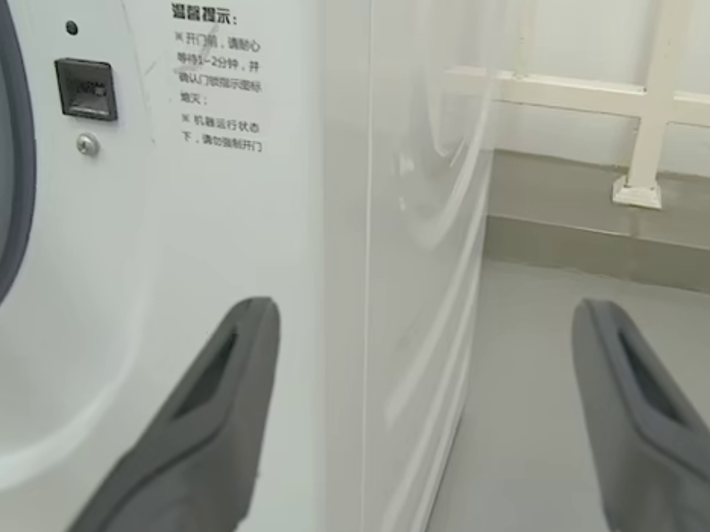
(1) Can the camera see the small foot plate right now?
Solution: Yes.
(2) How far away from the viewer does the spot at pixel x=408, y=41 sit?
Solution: 0.298 m.
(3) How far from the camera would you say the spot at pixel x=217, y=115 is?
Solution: 0.239 m.
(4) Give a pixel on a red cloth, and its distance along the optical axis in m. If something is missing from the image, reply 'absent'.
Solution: absent
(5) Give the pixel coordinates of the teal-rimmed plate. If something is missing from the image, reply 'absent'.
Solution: absent
